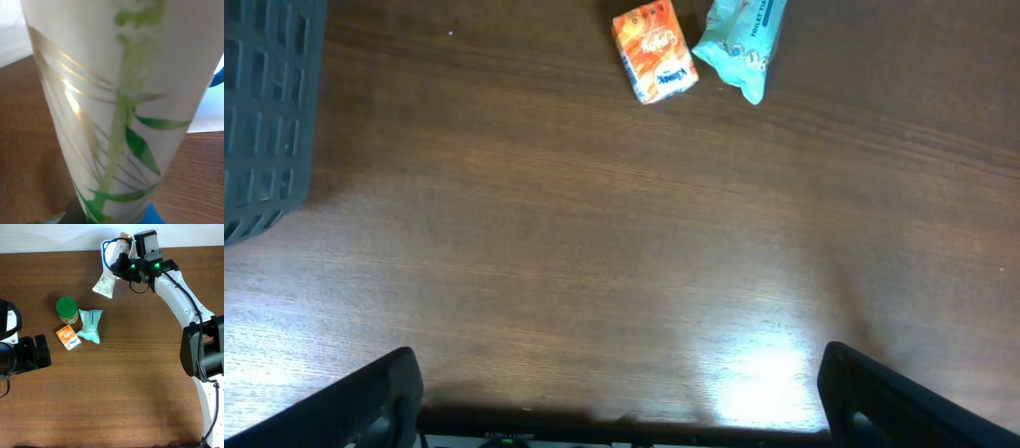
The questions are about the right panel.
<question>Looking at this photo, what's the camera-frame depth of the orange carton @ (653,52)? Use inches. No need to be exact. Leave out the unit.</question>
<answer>14</answer>
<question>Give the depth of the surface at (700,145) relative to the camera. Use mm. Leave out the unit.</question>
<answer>388</answer>
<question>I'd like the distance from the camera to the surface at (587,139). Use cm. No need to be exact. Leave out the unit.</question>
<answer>37</answer>
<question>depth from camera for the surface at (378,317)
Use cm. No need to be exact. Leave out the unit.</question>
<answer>36</answer>
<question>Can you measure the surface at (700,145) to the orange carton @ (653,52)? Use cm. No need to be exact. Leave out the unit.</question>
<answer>10</answer>
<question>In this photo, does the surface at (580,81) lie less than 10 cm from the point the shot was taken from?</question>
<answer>No.</answer>
